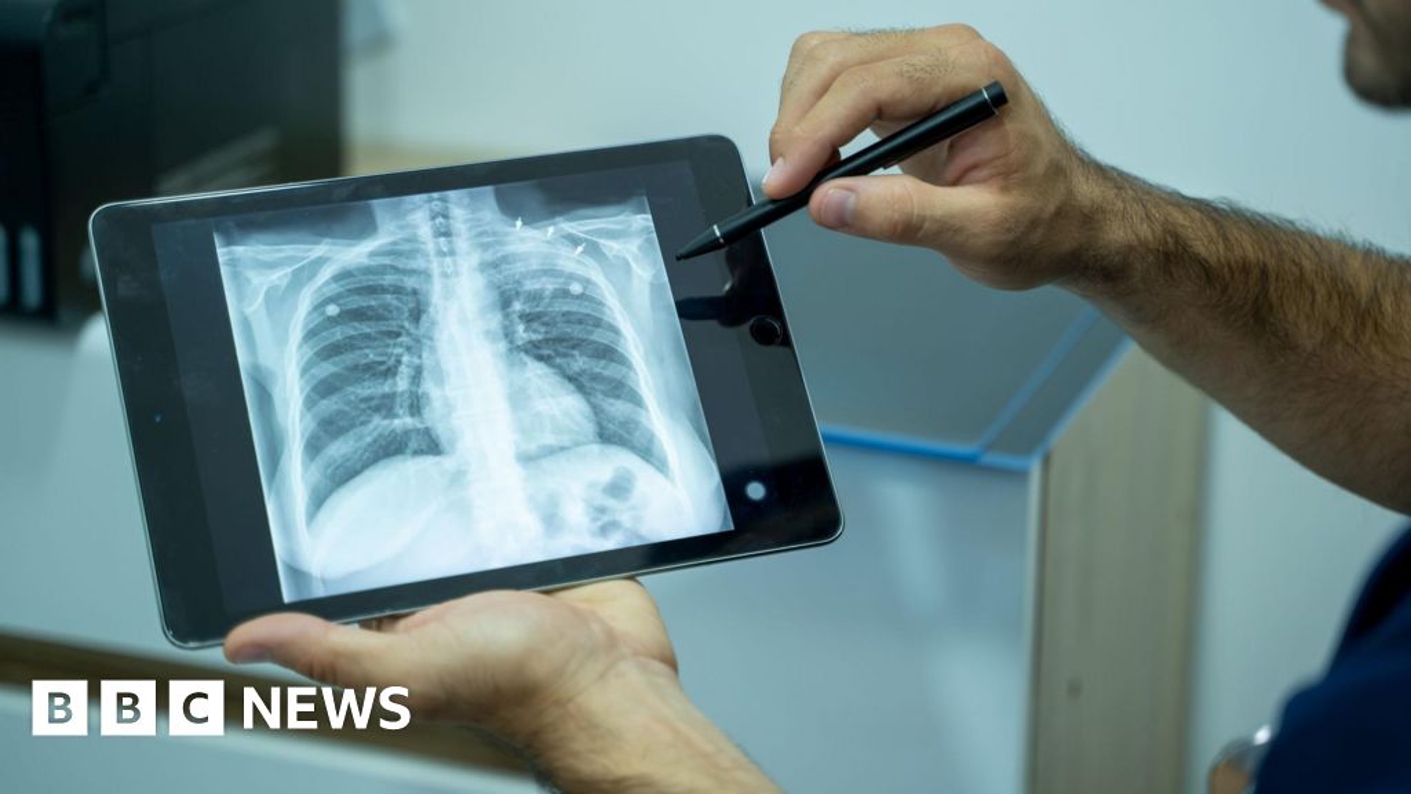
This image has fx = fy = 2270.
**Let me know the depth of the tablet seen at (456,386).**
The tablet seen at (456,386) sits about 68.6 centimeters away.

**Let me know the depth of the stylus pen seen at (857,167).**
The stylus pen seen at (857,167) sits about 70.4 centimeters away.

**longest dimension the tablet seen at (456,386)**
Roughly 20.2 centimeters.

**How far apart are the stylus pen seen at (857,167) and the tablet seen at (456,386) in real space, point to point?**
Just about 14.1 centimeters.

